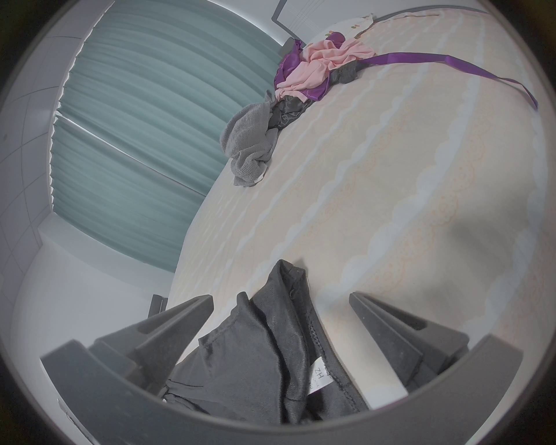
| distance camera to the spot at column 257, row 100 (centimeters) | 115.9 |
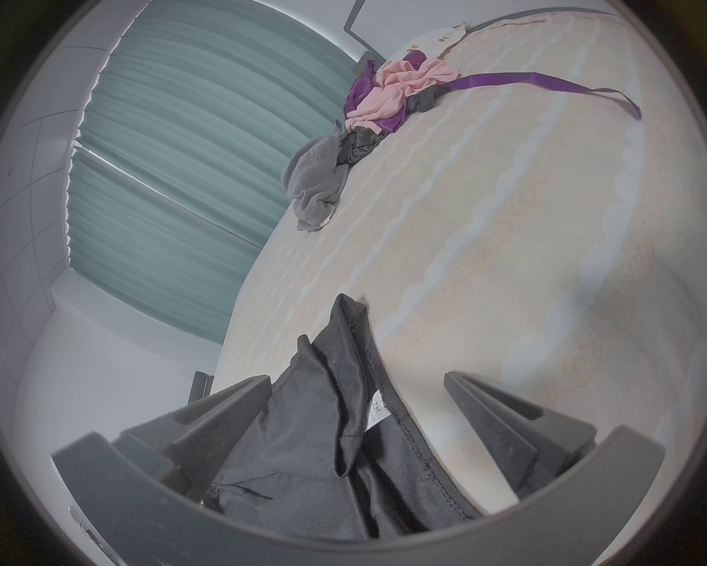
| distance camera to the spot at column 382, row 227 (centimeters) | 19.6 |
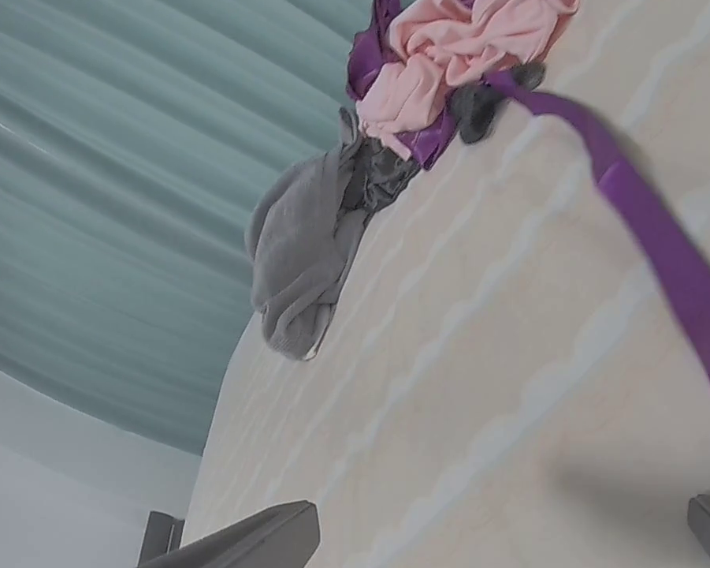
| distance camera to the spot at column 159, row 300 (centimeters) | 208.2 |
